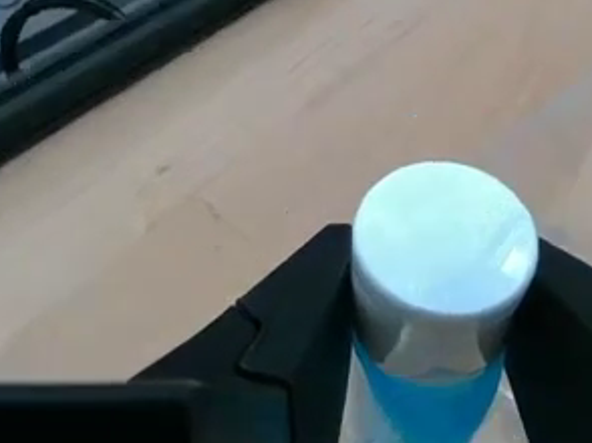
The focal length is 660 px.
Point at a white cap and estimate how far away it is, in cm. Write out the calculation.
Position in the image: (444, 228)
Edge pixels: (446, 164), (446, 377)
Span in the image = 377 − 164 = 213 px
True span ≈ 2.9 cm
Depth = focal length × true span / span in the image = 660 × 2.9 / 213 = 9.0 cm
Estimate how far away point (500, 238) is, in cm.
8.7
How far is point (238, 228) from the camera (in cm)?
22.7
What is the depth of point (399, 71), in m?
0.281
